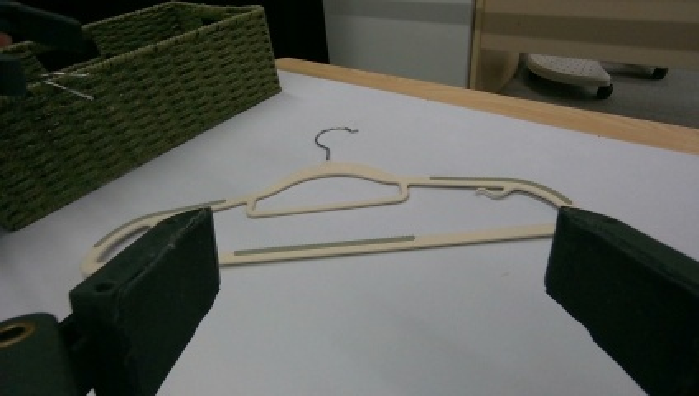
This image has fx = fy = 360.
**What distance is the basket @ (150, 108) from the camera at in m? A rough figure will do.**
0.42 m

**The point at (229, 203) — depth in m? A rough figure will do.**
0.35 m

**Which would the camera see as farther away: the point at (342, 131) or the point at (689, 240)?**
The point at (342, 131)

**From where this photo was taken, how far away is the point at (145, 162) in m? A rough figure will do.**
0.44 m

